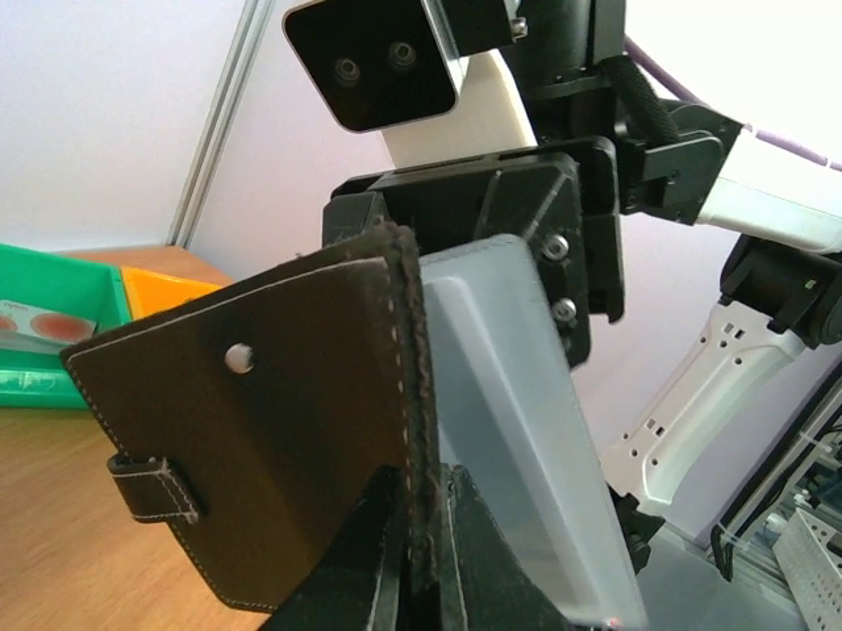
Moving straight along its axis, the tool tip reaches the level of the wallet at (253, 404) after 0.7 centimeters.
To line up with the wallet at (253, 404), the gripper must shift left.
